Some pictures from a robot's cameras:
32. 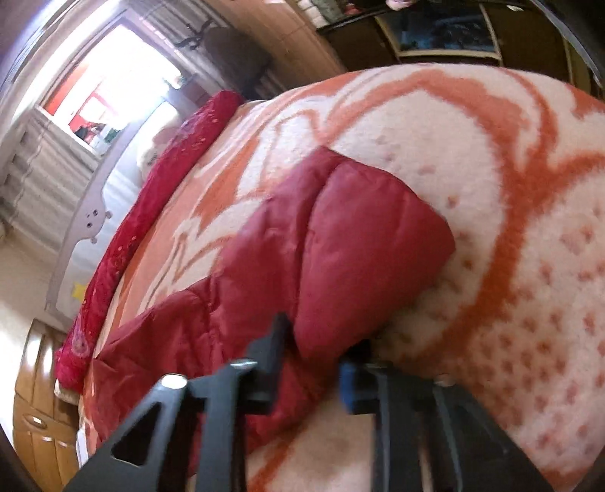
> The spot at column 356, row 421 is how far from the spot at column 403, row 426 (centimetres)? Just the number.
4.4
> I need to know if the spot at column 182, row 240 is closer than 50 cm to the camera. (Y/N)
Y
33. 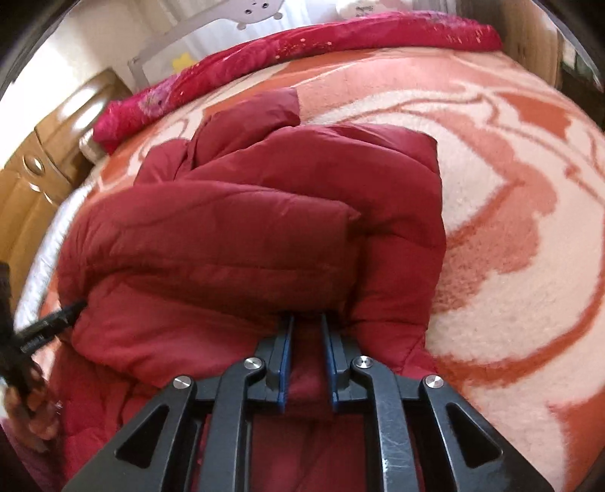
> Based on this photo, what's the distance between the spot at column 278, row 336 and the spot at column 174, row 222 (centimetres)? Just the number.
7.8
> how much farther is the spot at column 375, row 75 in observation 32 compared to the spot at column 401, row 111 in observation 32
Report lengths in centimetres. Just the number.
5.0
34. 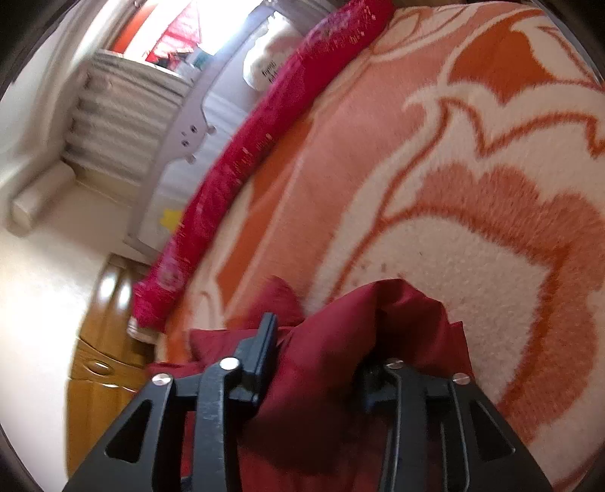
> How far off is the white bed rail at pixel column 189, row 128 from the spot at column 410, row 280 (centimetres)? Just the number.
131.3
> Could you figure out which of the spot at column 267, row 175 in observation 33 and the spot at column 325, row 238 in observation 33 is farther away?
spot at column 267, row 175 in observation 33
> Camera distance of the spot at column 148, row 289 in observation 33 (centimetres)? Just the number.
11.1
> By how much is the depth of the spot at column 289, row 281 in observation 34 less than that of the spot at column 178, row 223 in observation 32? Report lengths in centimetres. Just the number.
10.4
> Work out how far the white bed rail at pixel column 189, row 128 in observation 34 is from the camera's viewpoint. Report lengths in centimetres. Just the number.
99.7
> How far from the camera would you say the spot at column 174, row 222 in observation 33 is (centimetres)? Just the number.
10.6
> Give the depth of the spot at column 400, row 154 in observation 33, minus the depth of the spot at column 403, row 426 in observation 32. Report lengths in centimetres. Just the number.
6.7
